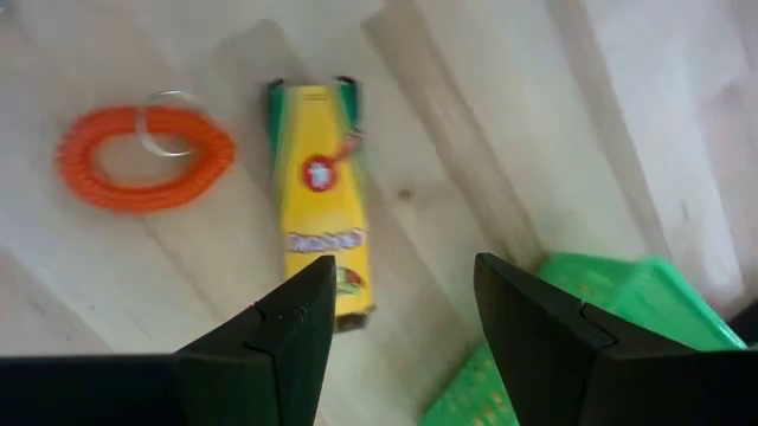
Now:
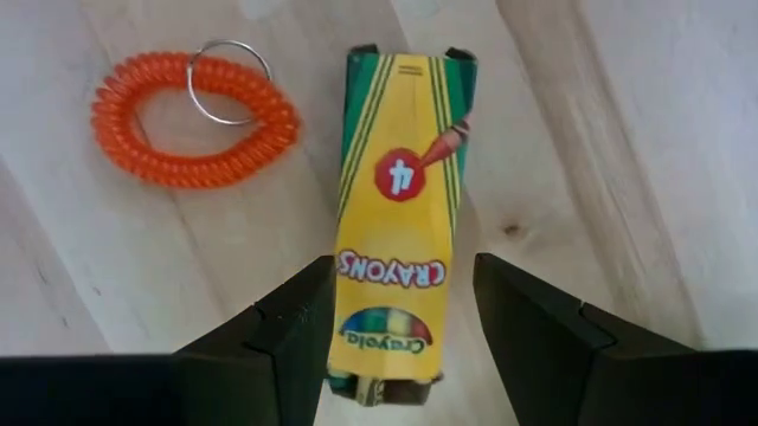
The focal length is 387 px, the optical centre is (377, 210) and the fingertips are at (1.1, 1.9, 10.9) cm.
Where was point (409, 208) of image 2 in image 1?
[329, 196]
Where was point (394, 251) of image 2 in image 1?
[325, 227]
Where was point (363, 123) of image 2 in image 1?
[284, 140]
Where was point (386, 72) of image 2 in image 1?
[296, 101]
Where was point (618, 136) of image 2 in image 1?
[468, 118]
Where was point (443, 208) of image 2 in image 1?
[354, 191]
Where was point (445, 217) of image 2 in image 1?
[357, 197]
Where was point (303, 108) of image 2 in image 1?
[233, 132]
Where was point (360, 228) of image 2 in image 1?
[297, 216]
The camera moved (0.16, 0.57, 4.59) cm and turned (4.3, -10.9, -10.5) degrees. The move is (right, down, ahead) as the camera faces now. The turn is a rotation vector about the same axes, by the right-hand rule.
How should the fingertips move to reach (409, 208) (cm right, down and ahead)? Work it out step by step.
In image 1: (329, 196)
Lens distortion: small
Without the rotation = (329, 196) rotated by (-4.3, 10.9, 10.5) degrees = (403, 223)
Shift in y = 223 − 208 = 15 px
Pixels from centre = 223 − 210 = 13 px
Depth = (focal length × move down − pixels from centre × move ahead) / shift = (387 × 0.57 − 13 × 4.59) / 15 = (220.59 − 59.67) / 15 = 160.92 / 15 = 10.7 cm
Right of the camera = (x − centre x) × depth / focal length = (409 − 377) × 10.7 / 387 = 0.9 cm
Down from the camera = (y − centre y) × depth / focal length = (208 − 210) × 10.7 / 387 = -0.1 cm
Offset = (right, down, depth) − fingertips = (0.9, -0.1, 10.7) − (1.1, 1.9, 10.9) = (-0.2, -2.0, -0.2) cm
Between the fingers? no
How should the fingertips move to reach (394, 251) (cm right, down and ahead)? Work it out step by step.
In image 1: (325, 227)
Lens distortion: small
Without the rotation = (325, 227) rotated by (-4.3, 10.9, 10.5) degrees = (394, 253)
Shift in y = 253 − 251 = 2 px, too small to triangulate
Depth ≈ 11.1 cm
Right of the camera = (x − centre x) × depth / focal length = (394 − 377) × 11.1 / 387 = 0.5 cm
Down from the camera = (y − centre y) × depth / focal length = (251 − 210) × 11.1 / 387 = 1.2 cm
Offset = (right, down, depth) − fingertips = (0.5, 1.2, 11.1) − (1.1, 1.9, 10.9) = (-0.6, -0.7, 0.2) cm
Between the fingers? yes
